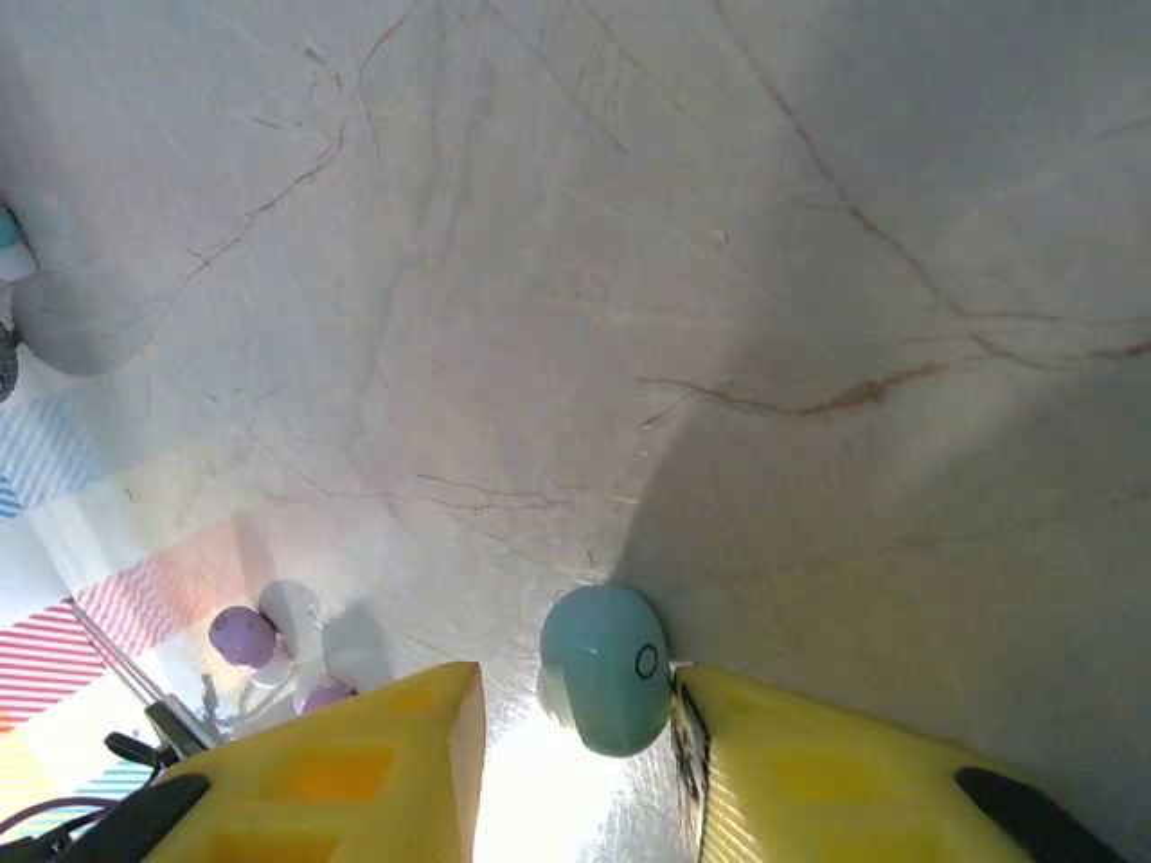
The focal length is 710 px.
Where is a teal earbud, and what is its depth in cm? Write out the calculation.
Location: (606, 669)
Opposite edges: (606, 585), (606, 756)
Size in the image = 756 - 585 = 171 px
Actual size ≈ 2.1 cm
Distance from the camera = focal length × actual size / size in the image = 710 × 2.1 / 171 = 8.7 cm
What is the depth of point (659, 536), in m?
0.084
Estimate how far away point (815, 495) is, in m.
0.067
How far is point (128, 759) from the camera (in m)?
0.469
